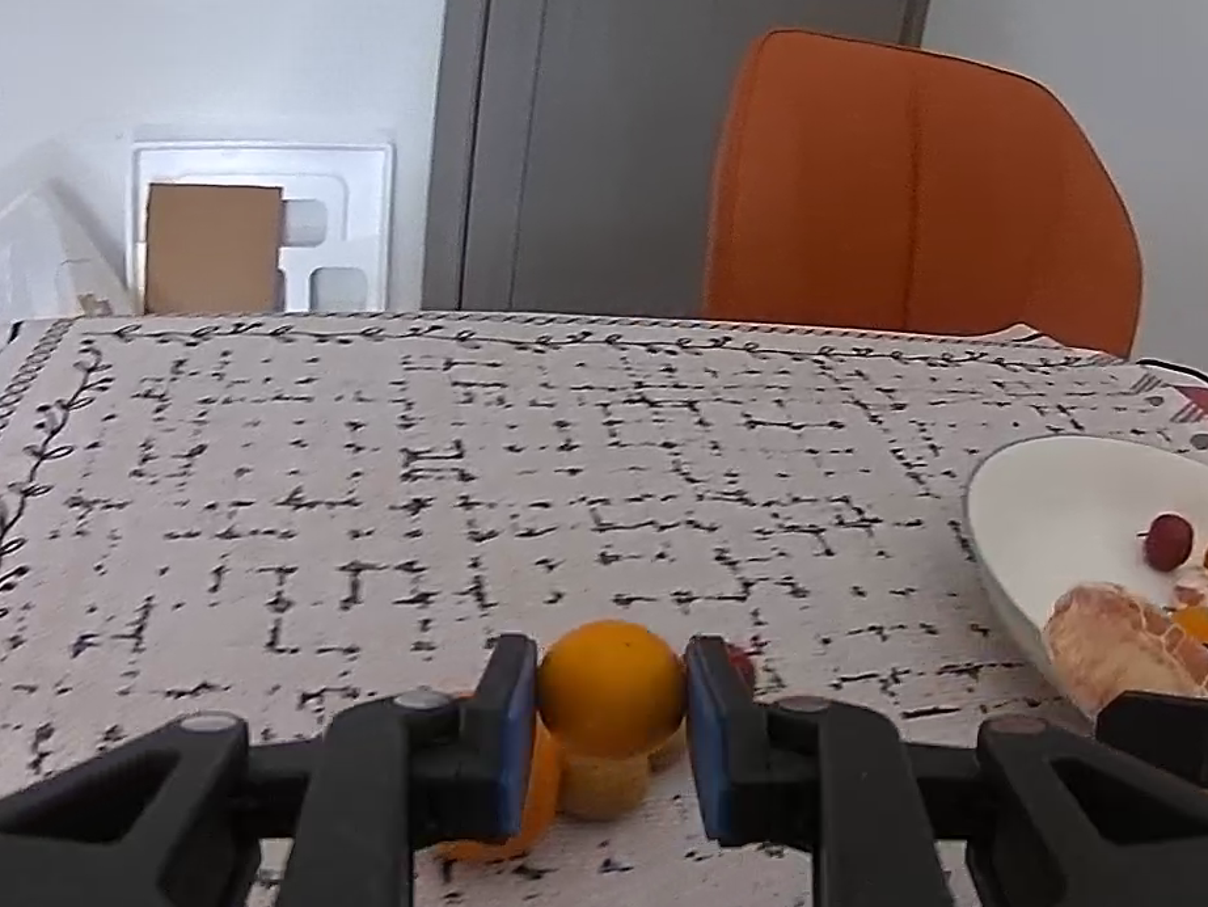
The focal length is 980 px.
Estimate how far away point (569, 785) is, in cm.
23.6
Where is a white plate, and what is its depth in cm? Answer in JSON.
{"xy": [1059, 514], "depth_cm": 38.0}
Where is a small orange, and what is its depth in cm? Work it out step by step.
Location: (608, 679)
Opposite edges: (611, 620), (611, 759)
Span in pixels = 759 - 620 = 139 px
True span ≈ 2.1 cm
Depth = focal length * true span / span in pixels = 980 * 2.1 / 139 = 14.8 cm
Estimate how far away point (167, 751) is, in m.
0.09
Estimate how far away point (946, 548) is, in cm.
37.8
